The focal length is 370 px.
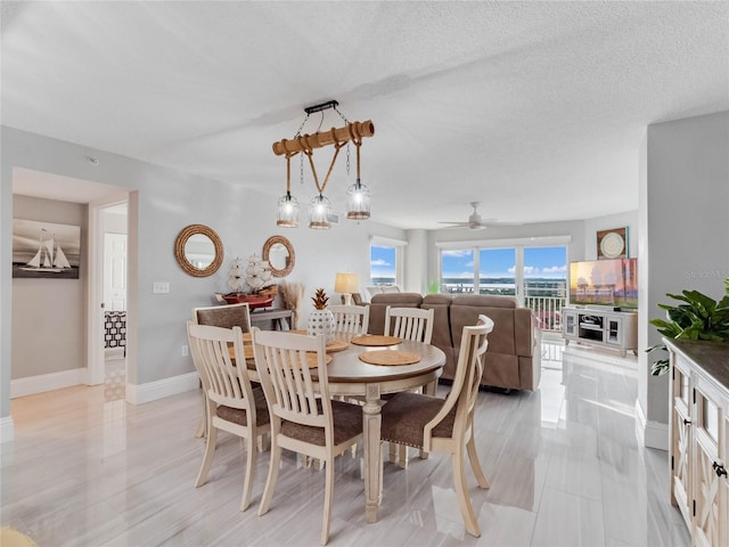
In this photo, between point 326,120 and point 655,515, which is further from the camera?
point 326,120

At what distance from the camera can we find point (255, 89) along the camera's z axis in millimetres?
2270

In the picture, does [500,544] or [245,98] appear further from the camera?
[245,98]

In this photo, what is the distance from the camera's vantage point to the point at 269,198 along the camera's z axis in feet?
16.7

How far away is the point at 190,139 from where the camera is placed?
10.2 feet

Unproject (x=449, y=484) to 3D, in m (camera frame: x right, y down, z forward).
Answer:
(0.50, 1.24, 2.19)

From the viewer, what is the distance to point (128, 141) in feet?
10.4

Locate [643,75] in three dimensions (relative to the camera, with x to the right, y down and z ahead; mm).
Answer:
(1569, -1114, 2111)

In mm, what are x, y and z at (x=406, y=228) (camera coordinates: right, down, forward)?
(965, -1044, 8695)

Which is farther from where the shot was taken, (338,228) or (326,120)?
(338,228)

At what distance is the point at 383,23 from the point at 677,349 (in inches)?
76.4

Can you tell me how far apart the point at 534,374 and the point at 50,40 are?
4.30 meters

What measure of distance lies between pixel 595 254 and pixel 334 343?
633cm

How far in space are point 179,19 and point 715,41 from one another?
250cm

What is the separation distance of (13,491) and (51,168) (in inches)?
93.8

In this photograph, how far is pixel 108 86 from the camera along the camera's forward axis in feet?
7.32

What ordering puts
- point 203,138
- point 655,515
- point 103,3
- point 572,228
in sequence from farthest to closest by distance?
1. point 572,228
2. point 203,138
3. point 655,515
4. point 103,3

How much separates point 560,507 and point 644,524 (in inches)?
14.2

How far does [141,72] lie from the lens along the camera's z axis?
2.08 m

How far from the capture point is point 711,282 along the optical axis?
2598mm

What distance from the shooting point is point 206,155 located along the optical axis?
11.5ft

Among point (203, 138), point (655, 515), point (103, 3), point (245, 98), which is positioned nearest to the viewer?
point (103, 3)

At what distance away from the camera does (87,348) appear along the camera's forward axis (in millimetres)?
4332
